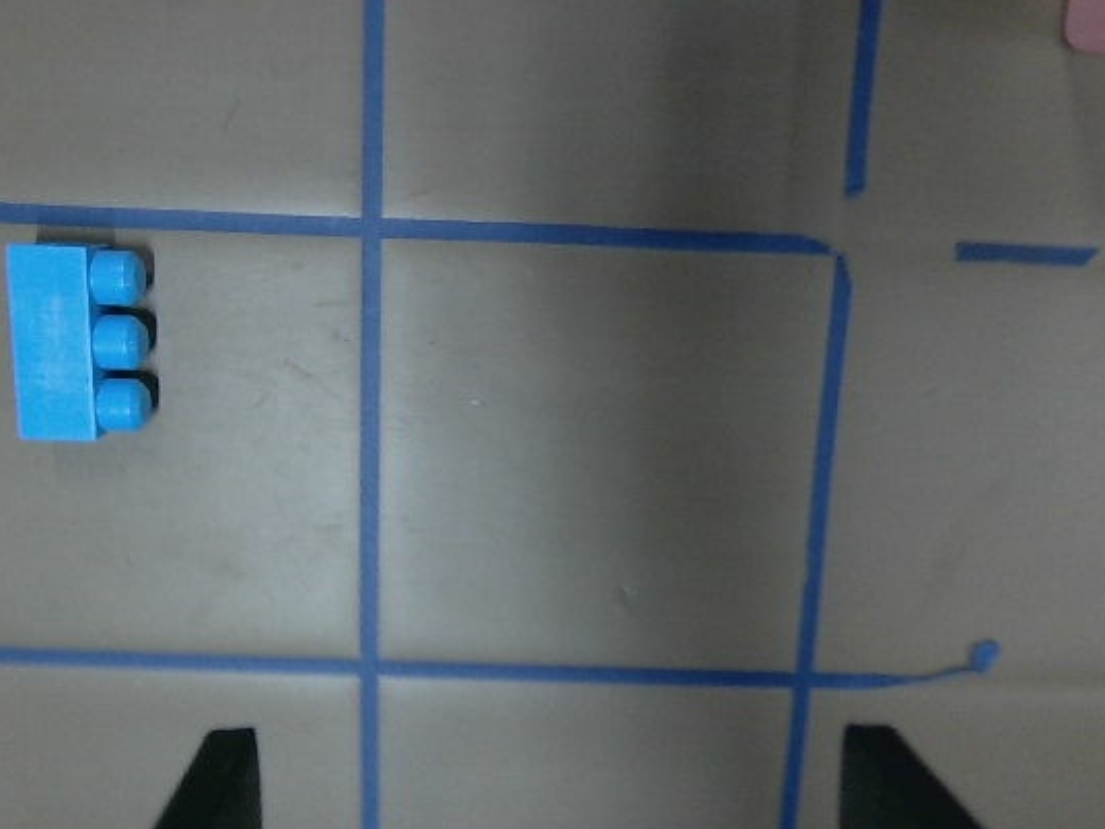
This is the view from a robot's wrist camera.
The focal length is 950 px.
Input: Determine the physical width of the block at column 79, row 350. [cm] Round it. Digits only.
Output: 6
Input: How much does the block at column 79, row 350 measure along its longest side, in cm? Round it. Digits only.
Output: 9
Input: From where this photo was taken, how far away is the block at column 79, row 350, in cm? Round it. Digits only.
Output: 46
